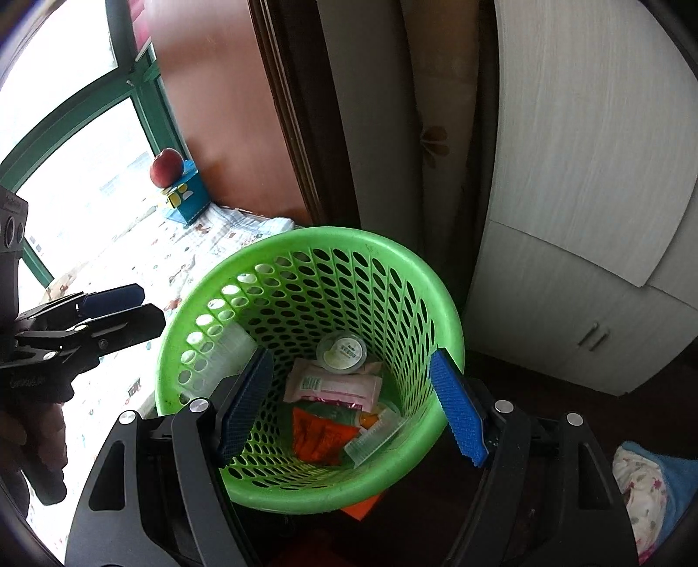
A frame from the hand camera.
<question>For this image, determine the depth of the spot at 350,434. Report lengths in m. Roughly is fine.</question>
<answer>The spot at 350,434 sits about 0.30 metres away.</answer>
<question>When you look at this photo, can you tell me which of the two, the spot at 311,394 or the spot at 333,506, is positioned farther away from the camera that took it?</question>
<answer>That's the spot at 311,394.</answer>
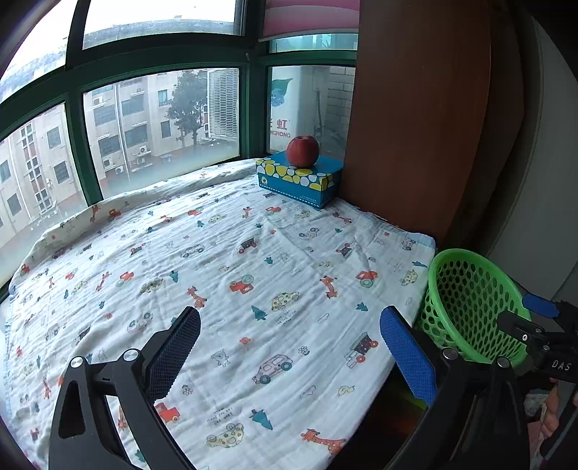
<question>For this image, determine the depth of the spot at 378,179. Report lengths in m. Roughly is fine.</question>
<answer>The spot at 378,179 sits about 0.48 metres away.</answer>
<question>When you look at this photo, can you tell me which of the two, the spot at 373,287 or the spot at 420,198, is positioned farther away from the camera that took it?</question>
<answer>That's the spot at 420,198.</answer>
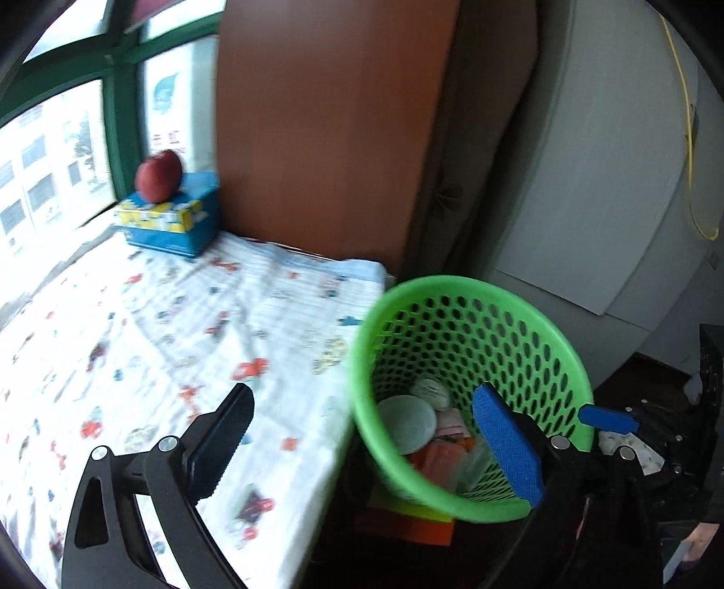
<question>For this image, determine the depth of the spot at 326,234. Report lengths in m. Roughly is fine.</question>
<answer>The spot at 326,234 sits about 0.38 metres away.</answer>
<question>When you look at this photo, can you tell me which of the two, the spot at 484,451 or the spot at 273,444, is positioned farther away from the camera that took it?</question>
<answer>That's the spot at 484,451.</answer>
